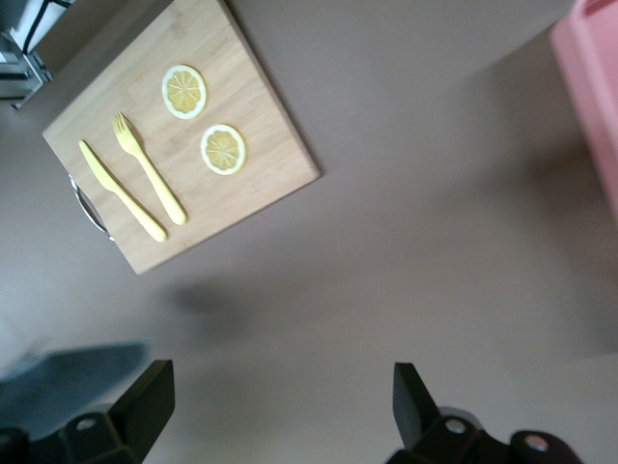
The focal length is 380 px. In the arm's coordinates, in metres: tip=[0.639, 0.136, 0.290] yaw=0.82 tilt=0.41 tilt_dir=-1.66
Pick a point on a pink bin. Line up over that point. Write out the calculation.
Pink bin: pixel (584, 38)
Going straight down, the gripper lands at: (381, 198)
Error right in the picture: about 0.138 m
Error up in the picture: about 0.145 m
Picture right, in the arm's axes = (cos(yaw), sin(yaw)) = (cos(0.82), sin(0.82)) = (0.682, 0.731)
Picture up, in the arm's axes = (-sin(yaw), cos(yaw)) = (-0.731, 0.682)
Move = error right * picture right + error up * picture up = 0.138 * (0.682, 0.731) + 0.145 * (-0.731, 0.682) = (-0.012, 0.200) m
New position = tip + move = (0.639, 0.136) + (-0.012, 0.200) = (0.627, 0.336) m
Distance to move = sqrt((-0.012)^2 + 0.200^2) = 0.200 m
Already lined up (within 0.02 m)? 0.200 >= 0.02, so no
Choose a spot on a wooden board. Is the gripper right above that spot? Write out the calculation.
Wooden board: pixel (196, 34)
Going straight down, the gripper lands at: (381, 198)
Error right in the picture: about -0.210 m
Error up in the picture: about 0.176 m
Picture right, in the arm's axes = (cos(yaw), sin(yaw)) = (cos(0.82), sin(0.82)) = (0.682, 0.731)
Picture up, in the arm's axes = (-sin(yaw), cos(yaw)) = (-0.731, 0.682)
Move = error right * picture right + error up * picture up = -0.210 * (0.682, 0.731) + 0.176 * (-0.731, 0.682) = (-0.272, -0.033) m
New position = tip + move = (0.639, 0.136) + (-0.272, -0.033) = (0.367, 0.103) m
Distance to move = sqrt((-0.272)^2 + (-0.033)^2) = 0.274 m
Lined up (within 0.02 m)? 0.274 >= 0.02, so no
